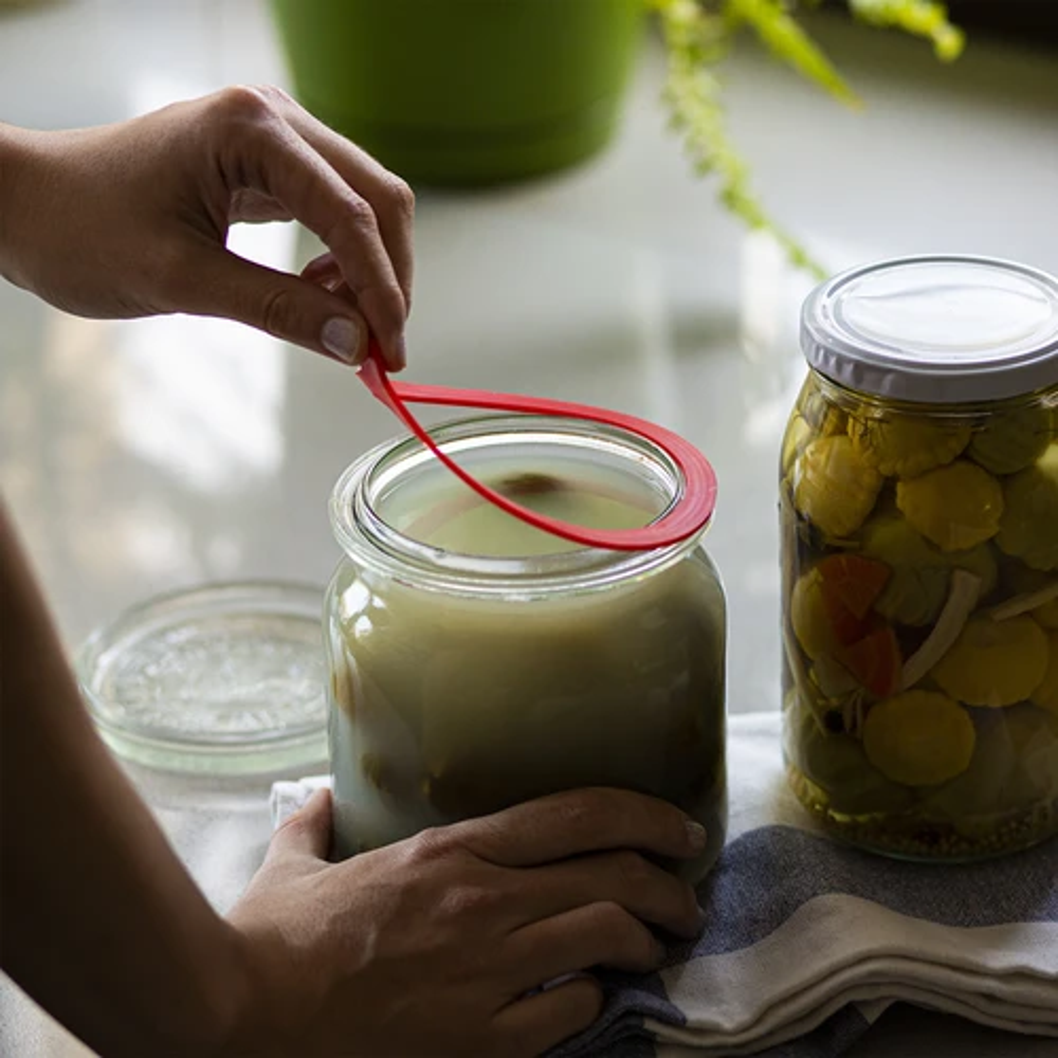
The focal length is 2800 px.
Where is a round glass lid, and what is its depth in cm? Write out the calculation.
Location: (212, 680)
Edges: (81, 688), (322, 671)
Size in pixels = √((322 - 81)² + (688 - 671)²) = 242 px
True size ≈ 8.5 cm
Distance = focal length · true size / size in pixels = 2800 · 8.5 / 242 = 98.3 cm
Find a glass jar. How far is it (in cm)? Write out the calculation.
Location: (517, 635)
Edges: (335, 534), (720, 741)
Size in pixels = √((720 - 335)² + (741 - 534)²) = 437 px
True size ≈ 12.5 cm
Distance = focal length · true size / size in pixels = 2800 · 12.5 / 437 = 80.1 cm
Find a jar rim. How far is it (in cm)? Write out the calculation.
Location: (496, 572)
Edges: (331, 517), (707, 525)
Size in pixels = √((707 - 331)² + (525 - 517)²) = 376 px
True size ≈ 10.8 cm
Distance = focal length · true size / size in pixels = 2800 · 10.8 / 376 = 80.4 cm
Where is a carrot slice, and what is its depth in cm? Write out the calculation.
Location: (853, 582)
Edges: (819, 574), (883, 587)
Size in pixels = √((883 - 819)² + (587 - 574)²) = 65 px
True size ≈ 1.9 cm
Distance = focal length · true size / size in pixels = 2800 · 1.9 / 65 = 81.8 cm
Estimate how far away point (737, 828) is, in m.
0.865
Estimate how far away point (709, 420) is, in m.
1.157
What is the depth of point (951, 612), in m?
0.803
